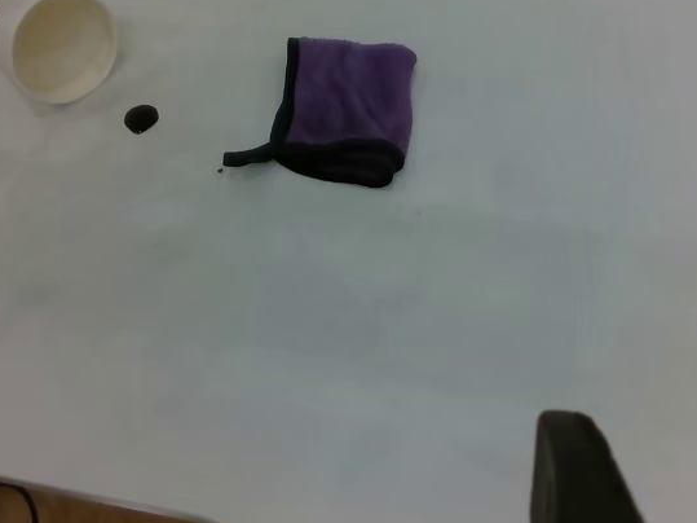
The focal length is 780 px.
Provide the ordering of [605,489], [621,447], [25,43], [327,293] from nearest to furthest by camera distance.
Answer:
1. [605,489]
2. [621,447]
3. [327,293]
4. [25,43]

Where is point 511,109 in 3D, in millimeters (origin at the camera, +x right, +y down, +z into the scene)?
(124, -116, 595)

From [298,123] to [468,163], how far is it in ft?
0.422

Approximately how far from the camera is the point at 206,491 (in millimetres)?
466

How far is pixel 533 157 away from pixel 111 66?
1.118ft

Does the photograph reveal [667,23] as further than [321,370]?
Yes

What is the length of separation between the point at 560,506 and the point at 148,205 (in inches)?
20.07

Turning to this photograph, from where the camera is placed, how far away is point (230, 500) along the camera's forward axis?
46.3 cm

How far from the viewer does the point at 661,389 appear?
48.2cm

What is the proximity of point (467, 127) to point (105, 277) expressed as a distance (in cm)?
28.3

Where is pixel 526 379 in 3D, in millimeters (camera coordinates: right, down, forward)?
(111, 74, 489)

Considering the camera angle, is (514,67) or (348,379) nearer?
(348,379)

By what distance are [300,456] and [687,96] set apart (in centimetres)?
39.1

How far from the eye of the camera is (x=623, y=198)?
0.551 m

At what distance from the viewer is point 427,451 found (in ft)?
1.544

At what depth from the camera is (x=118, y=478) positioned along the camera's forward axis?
473 millimetres

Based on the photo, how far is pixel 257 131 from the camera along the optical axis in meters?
0.597

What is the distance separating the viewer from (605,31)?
0.629 meters

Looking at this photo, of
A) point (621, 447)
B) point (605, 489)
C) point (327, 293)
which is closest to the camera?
point (605, 489)

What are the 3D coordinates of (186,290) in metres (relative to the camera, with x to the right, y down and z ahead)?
(-0.109, 0.020, 0.533)

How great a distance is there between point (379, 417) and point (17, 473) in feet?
0.717

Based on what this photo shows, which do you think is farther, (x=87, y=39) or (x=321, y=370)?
(x=87, y=39)

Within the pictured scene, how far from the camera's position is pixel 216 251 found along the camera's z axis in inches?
21.52
